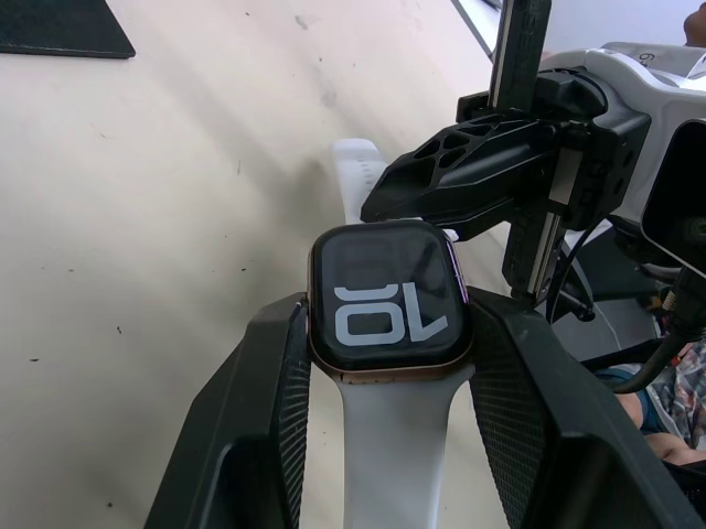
Please report the distance between the lens and point (538,114). Give it in centimeters.
Answer:
14.4 cm
please estimate depth for point (482,375)
Give it in centimeters.
Answer:
8.5 cm
Give me the depth of point (642,142). Give it in centimeters.
Answer:
14.1 cm
Determine whether point (399,109) is located at a distance greater than 20 cm from the camera. (yes/no)
Answer:
yes
Depth to point (256,152), please. Give it in centimeters.
Answer:
18.7 cm
Is point (254,76) nearer than 15 cm to the camera or not? (yes/no)
Answer:
no
Let me check the distance from point (254,76) to point (256,152). Give it in centimeters.
Answer:
4.8 cm
What distance separates point (504,176) from the camera, in centimeters?
Answer:
12.6 cm
